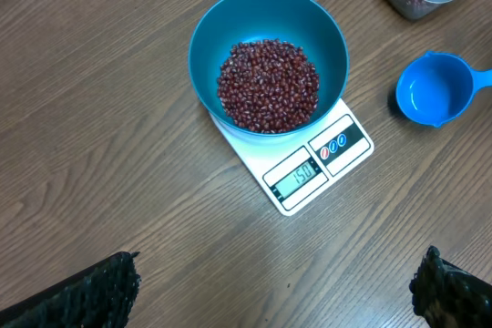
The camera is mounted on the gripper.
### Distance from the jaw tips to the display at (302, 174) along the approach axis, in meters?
0.260 meters

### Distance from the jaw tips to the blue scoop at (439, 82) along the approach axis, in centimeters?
33.2 centimeters

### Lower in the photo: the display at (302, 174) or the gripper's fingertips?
The gripper's fingertips

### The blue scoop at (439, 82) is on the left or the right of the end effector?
Right

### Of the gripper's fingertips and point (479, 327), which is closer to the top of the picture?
The gripper's fingertips

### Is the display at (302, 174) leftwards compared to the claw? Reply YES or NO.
NO

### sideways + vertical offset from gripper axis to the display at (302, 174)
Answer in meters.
0.026 meters to the right and 0.104 meters down

